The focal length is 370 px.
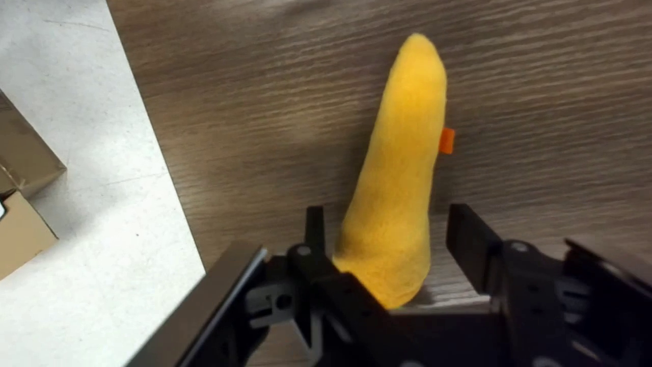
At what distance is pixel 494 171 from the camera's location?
0.169m

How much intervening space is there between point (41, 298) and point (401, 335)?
1.468m

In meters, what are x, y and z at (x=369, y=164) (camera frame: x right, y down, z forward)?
(0.017, -0.008, 0.149)

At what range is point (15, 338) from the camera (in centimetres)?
124.6

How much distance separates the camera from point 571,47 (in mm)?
148

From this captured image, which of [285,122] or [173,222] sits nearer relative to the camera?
[285,122]

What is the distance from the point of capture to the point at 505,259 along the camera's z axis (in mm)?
122

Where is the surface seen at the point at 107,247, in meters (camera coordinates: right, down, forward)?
(-0.634, 0.180, 1.079)

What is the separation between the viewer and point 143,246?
106.1 cm

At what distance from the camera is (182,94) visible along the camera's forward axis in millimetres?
173

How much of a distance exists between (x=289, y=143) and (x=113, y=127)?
939mm

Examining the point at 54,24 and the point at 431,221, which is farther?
the point at 54,24

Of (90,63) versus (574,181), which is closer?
(574,181)

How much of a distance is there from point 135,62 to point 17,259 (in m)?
1.022

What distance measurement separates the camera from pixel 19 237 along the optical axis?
0.888m

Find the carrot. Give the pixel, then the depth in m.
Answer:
(400, 168), 0.141 m

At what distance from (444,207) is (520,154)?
4.0 cm

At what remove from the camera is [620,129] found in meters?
0.157
